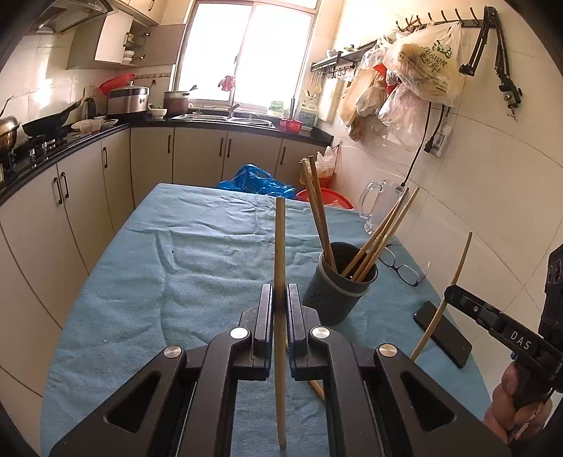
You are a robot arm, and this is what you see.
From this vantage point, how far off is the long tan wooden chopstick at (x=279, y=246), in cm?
approximately 12.6 cm
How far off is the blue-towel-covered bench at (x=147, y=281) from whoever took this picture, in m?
approximately 0.277 m
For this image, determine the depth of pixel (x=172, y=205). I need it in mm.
approximately 463 mm
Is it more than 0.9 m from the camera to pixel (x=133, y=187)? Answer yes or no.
yes
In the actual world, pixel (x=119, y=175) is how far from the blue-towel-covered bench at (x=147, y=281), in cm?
approximately 130.5 cm
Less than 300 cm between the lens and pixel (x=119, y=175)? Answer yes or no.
yes
